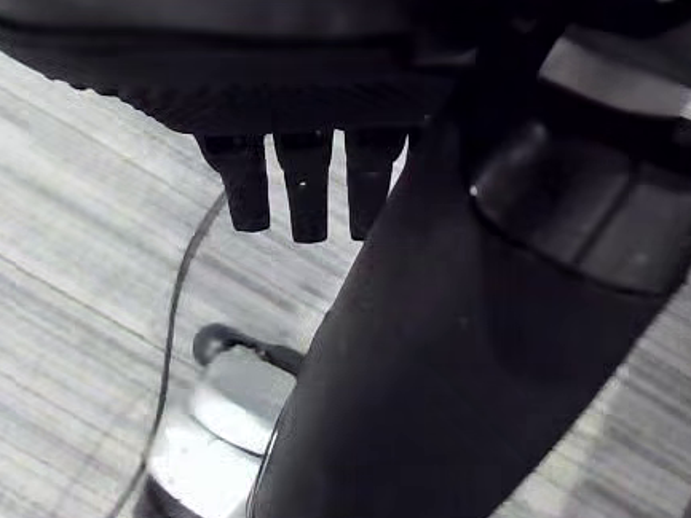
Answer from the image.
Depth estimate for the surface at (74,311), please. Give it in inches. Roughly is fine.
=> 24 in
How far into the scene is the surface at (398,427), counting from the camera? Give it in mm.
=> 72 mm
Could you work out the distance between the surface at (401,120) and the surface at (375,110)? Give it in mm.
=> 5 mm
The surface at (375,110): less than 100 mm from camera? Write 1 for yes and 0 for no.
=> 1
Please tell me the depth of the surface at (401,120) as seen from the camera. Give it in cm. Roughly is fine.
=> 8 cm
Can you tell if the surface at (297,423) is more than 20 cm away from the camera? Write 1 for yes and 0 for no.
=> 0
